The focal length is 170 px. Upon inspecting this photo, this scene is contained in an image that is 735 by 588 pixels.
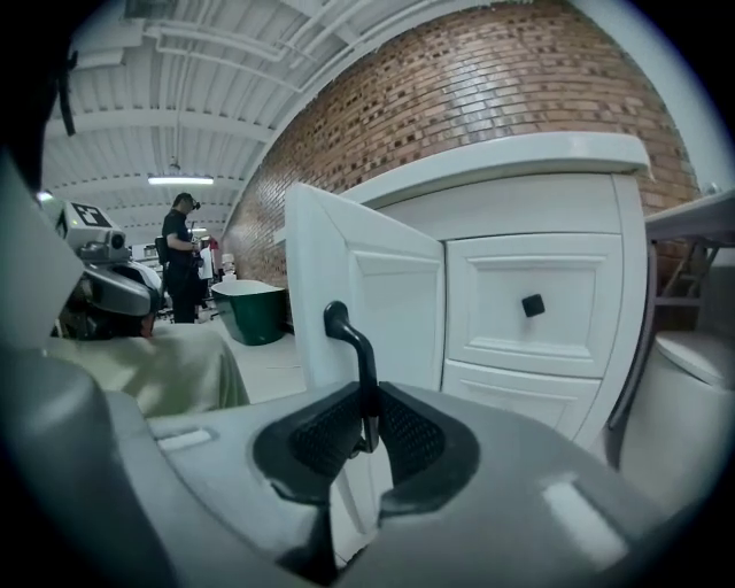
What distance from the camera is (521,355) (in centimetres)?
22.2

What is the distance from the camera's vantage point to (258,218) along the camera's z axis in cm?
205.4

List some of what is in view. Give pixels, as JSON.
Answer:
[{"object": "black door handle", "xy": [358, 349]}]

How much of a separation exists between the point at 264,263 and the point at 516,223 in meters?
2.442

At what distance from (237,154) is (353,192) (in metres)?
3.463

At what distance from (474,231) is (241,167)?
3974 mm

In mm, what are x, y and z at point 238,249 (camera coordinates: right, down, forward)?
(-2616, -863, 2921)

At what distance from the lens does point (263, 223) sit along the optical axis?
1.952 m

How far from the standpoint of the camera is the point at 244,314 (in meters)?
1.420

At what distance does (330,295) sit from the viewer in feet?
0.355

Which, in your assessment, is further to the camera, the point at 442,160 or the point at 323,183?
the point at 323,183

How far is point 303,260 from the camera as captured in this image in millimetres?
97

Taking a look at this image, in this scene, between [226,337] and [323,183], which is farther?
[226,337]

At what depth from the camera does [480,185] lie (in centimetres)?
23.4

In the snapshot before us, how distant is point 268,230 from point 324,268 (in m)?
2.263

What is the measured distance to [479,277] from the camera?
25.9cm

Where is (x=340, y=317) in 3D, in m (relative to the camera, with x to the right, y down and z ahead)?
(-0.018, 0.015, 0.105)

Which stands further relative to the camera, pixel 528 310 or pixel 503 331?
pixel 503 331
